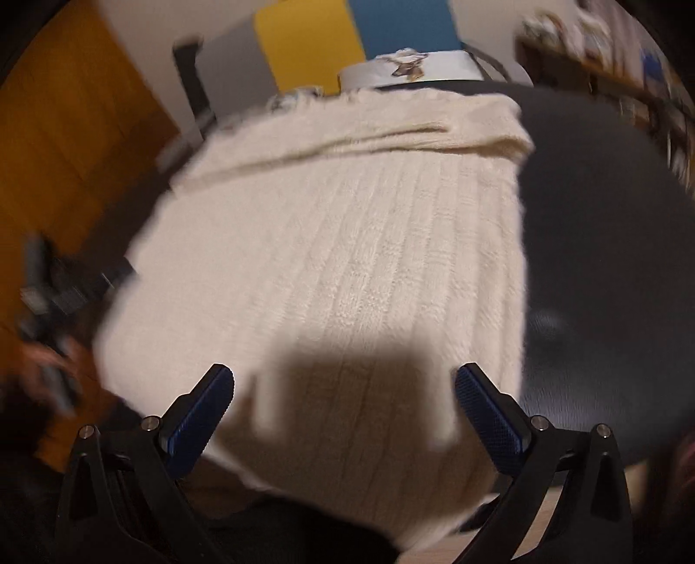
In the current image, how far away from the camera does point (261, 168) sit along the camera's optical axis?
0.285 m

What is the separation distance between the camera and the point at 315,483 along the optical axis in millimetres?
104

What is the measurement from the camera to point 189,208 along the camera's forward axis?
304 mm

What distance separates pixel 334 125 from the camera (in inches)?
10.42

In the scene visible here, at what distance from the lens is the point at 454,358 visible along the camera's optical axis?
116 mm

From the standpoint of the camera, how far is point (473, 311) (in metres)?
0.124

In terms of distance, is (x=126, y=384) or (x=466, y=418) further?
(x=126, y=384)

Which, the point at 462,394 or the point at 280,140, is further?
the point at 280,140

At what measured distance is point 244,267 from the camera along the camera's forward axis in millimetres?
199

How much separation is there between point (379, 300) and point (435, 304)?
31 mm

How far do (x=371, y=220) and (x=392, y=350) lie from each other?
0.309 feet

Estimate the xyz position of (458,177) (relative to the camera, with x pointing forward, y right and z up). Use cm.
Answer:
(17.6, 8.7, 8.6)

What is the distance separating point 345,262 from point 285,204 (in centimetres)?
9.8

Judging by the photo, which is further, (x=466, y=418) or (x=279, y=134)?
(x=279, y=134)

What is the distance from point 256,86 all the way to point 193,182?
2.890 ft

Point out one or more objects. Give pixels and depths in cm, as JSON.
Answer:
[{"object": "garment", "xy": [339, 260], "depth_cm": 17.1}]

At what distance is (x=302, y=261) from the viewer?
0.181m

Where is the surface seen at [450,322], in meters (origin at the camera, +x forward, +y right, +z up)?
(0.126, 0.054, -0.016)
